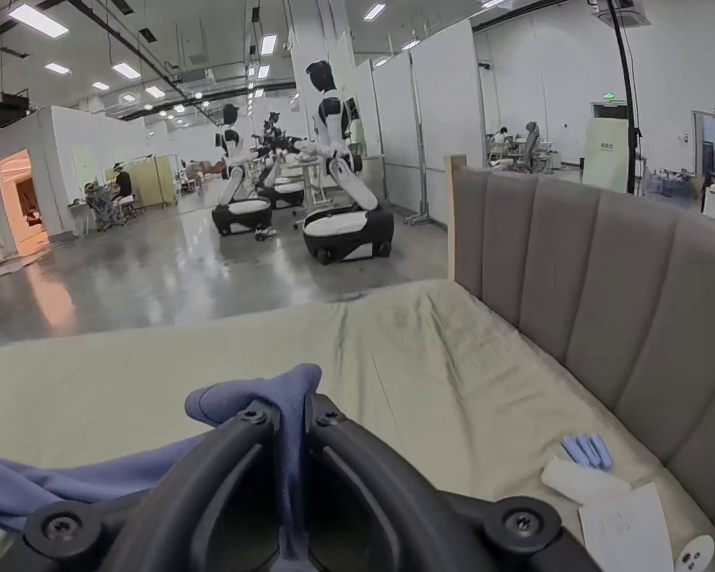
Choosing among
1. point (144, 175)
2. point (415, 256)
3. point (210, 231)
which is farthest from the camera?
point (144, 175)

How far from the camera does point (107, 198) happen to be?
4990 mm

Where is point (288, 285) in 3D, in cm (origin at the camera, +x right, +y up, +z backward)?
(-48.3, 0.0, -220.8)

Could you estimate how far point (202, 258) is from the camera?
9.671 feet

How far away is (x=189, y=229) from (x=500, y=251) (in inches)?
180.19

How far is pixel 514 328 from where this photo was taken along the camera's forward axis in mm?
714

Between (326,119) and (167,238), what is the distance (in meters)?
3.209

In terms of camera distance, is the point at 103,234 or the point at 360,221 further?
the point at 103,234

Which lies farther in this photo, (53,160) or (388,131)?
(53,160)

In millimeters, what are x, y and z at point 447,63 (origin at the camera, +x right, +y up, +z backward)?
(835, 1781, -2158)

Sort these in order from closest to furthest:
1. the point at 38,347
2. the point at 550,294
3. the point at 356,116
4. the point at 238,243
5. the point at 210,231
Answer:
the point at 550,294 → the point at 38,347 → the point at 356,116 → the point at 238,243 → the point at 210,231

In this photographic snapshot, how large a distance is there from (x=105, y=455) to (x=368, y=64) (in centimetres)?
445.5

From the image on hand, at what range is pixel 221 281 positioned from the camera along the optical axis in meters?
2.381

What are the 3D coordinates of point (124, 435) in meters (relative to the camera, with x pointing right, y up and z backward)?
(-0.418, -0.295, -0.442)

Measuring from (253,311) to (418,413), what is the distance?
1.567 meters

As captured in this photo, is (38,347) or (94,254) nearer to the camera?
(38,347)

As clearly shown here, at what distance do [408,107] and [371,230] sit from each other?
1617mm

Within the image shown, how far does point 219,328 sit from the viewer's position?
81.5 centimetres

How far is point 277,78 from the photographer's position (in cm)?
684.6

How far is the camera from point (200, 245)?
3403mm

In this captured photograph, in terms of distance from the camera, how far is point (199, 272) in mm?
2616

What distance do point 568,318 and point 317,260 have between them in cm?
218.6

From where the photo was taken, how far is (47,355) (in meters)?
0.633
